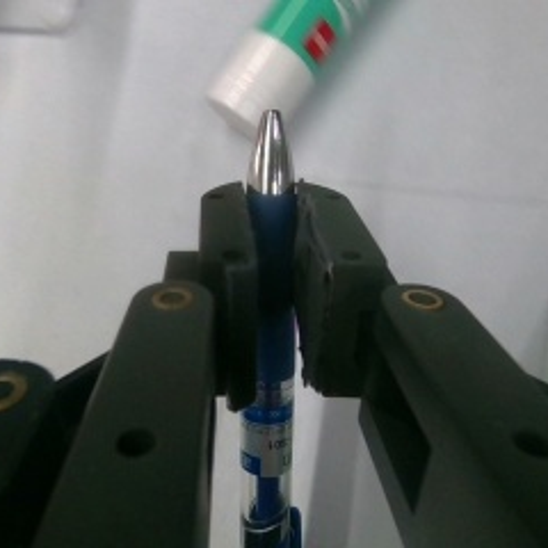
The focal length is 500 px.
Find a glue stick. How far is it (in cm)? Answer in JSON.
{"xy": [266, 78], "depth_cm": 15.3}
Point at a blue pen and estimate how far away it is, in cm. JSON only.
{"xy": [270, 186], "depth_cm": 10.4}
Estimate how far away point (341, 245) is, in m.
0.09
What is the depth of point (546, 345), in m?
0.14
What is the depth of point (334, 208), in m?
0.10
